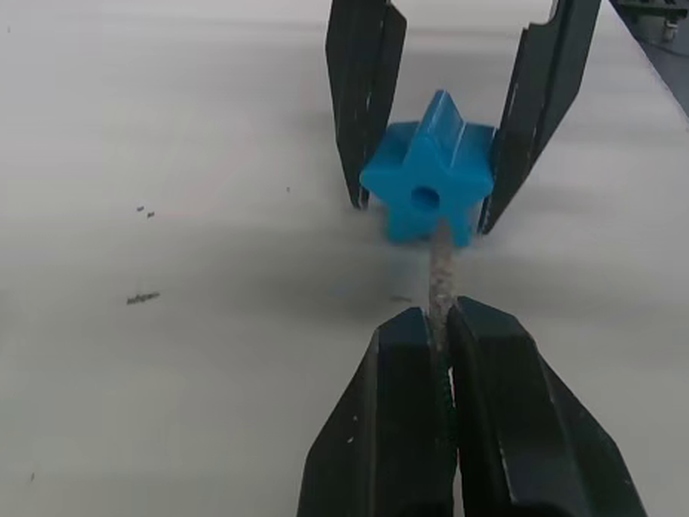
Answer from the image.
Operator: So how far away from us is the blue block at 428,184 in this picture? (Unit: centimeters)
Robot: The depth is 14.4 cm.
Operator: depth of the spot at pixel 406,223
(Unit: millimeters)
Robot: Approximately 153 mm.
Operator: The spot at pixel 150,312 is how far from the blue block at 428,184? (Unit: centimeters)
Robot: Roughly 7.3 cm.
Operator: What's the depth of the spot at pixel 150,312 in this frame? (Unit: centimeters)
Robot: That's 14.1 cm.
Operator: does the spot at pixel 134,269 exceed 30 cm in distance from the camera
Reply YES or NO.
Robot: NO.
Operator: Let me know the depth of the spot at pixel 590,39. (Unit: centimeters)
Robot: About 13.2 cm from the camera.
